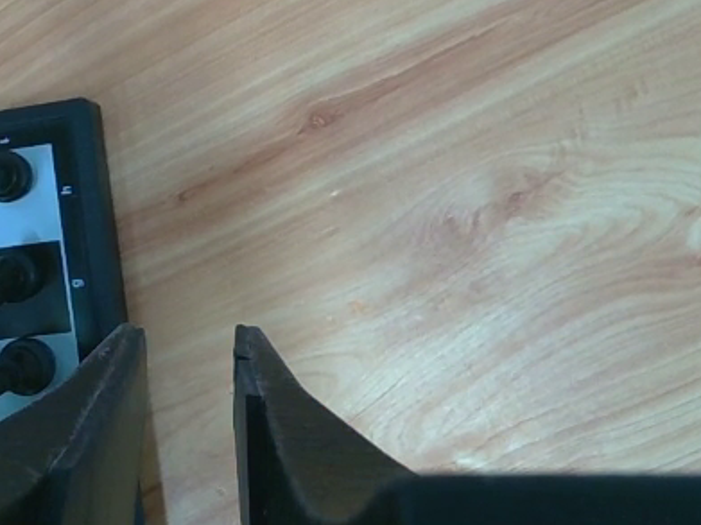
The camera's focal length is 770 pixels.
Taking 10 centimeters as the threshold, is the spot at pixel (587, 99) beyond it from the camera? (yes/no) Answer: Yes
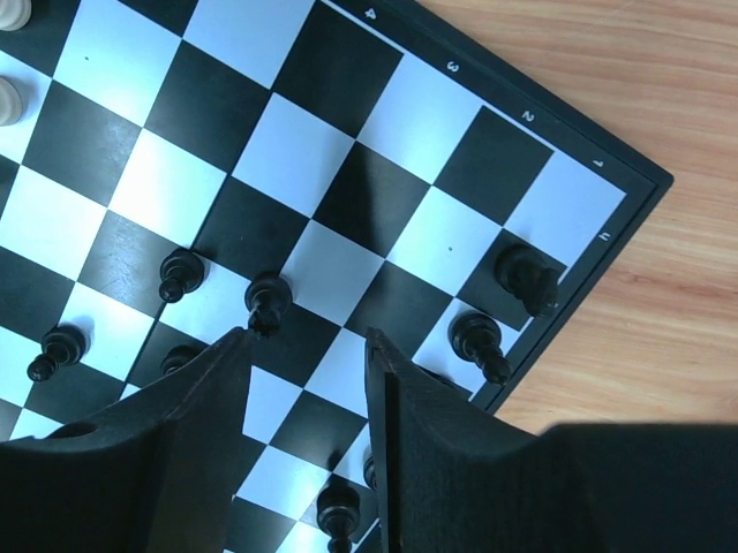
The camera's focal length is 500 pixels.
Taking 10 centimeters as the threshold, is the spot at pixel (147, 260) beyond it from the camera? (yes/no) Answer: Yes
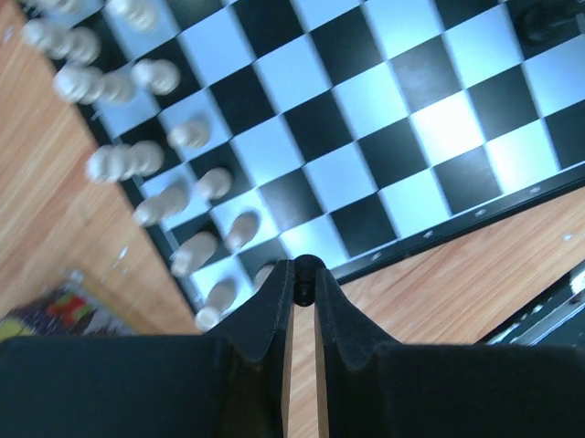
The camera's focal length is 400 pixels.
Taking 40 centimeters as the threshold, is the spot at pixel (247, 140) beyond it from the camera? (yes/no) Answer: No
